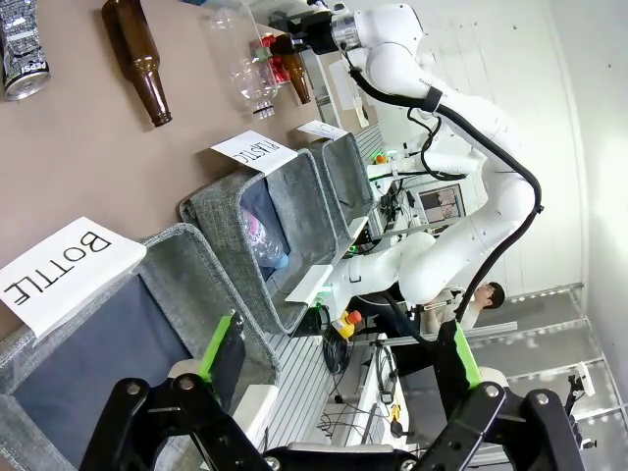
(1) depth check: point <569, 280> beyond point <247, 248>?
Solution: Yes.
(2) Estimate how far from the lens point <32, 285> is. Answer in a sentence.
Solution: It's roughly 0.213 metres from the lens.
(3) depth of point <526, 252>
Answer in a sentence.
Solution: I'd say 3.393 metres.
(4) How far is point <148, 338> from where the picture was taken? Answer in a sentence.
Solution: It's 0.368 metres away.
